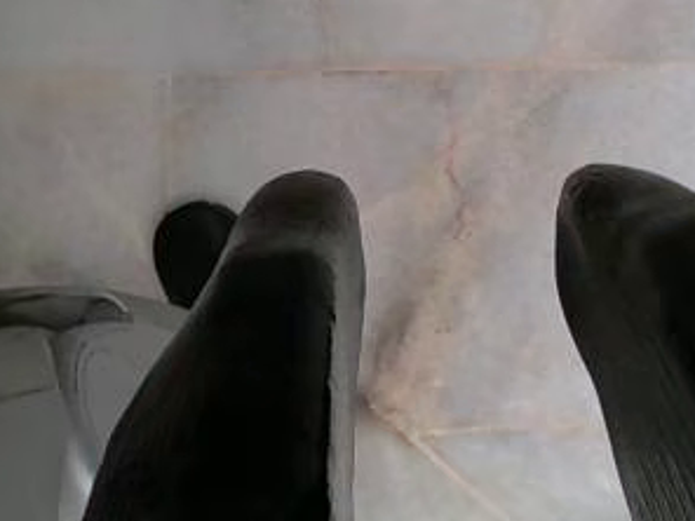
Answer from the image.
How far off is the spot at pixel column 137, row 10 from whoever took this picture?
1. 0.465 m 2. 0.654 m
2
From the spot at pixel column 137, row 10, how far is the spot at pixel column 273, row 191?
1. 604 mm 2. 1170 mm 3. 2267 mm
1
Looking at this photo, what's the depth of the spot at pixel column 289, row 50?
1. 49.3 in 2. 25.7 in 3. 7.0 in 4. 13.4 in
2
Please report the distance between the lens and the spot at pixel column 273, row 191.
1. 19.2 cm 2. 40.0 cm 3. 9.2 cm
3
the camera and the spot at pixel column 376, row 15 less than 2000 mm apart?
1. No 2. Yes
2
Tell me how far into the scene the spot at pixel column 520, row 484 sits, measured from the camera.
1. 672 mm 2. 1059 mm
1
